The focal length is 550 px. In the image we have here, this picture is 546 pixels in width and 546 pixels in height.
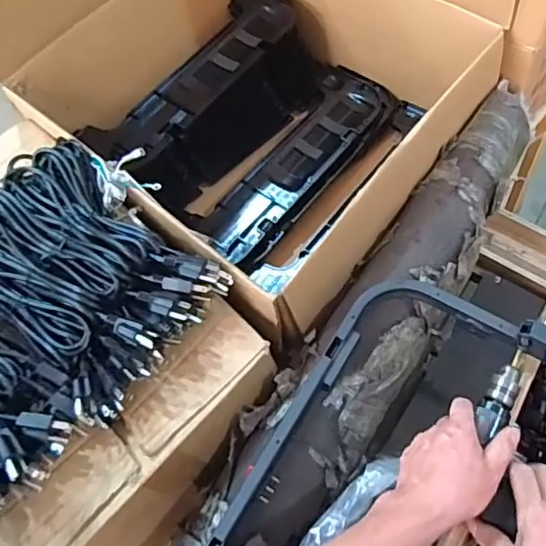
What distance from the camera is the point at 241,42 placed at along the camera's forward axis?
980 millimetres

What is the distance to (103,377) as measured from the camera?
643mm

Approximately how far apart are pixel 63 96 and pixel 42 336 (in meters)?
0.448

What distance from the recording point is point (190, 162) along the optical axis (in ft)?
3.212

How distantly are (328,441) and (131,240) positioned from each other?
0.322 metres

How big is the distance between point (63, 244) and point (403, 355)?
42.9cm

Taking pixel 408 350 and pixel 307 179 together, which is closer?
pixel 408 350

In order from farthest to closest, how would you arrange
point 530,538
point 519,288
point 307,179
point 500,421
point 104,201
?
point 307,179 → point 519,288 → point 104,201 → point 500,421 → point 530,538

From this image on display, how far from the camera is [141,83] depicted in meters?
1.028

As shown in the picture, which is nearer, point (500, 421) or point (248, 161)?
point (500, 421)

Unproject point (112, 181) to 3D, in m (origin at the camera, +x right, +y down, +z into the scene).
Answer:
(-0.199, -0.120, 0.716)

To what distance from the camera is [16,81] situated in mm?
859

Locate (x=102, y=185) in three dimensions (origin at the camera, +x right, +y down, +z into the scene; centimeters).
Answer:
(-21.4, -11.6, 72.6)

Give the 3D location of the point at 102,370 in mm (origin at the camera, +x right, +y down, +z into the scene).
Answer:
(-183, 102, 648)

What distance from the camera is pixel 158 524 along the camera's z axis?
2.323 ft

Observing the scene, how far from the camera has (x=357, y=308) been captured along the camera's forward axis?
659mm

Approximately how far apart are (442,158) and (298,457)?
45.8 cm

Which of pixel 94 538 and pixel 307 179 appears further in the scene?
pixel 307 179

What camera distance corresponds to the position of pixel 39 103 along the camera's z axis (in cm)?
90.9

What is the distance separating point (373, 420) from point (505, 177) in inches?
15.50

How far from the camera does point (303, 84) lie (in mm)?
1065

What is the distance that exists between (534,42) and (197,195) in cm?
62.6

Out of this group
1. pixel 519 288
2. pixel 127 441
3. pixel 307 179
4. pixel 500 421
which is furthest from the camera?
pixel 307 179
